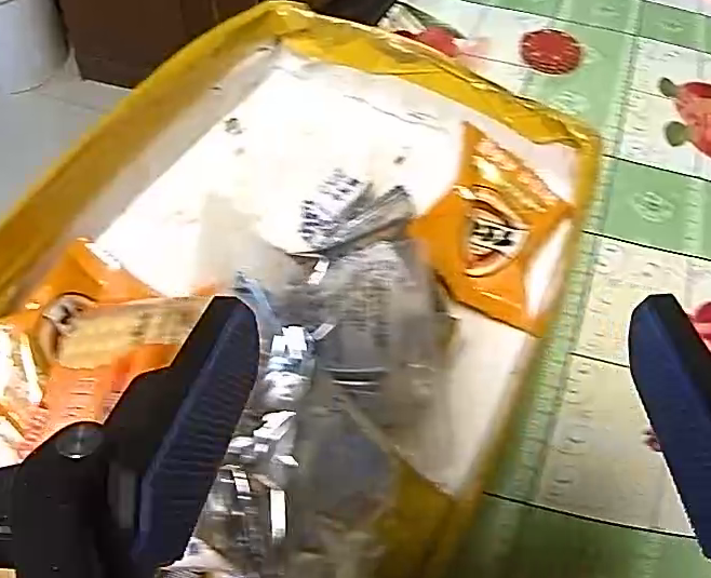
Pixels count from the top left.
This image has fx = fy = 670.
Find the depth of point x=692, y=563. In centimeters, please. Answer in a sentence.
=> The camera is separated from point x=692, y=563 by 20 centimeters.
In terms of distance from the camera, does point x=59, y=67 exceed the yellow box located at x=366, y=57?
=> yes
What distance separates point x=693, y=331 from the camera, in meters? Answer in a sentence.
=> Point x=693, y=331 sits 0.10 meters from the camera.
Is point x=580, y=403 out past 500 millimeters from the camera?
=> no
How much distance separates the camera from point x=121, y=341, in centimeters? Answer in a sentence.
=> Point x=121, y=341 has a depth from the camera of 21 centimeters.
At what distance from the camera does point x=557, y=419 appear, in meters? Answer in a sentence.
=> The camera sees point x=557, y=419 at a depth of 0.24 meters.
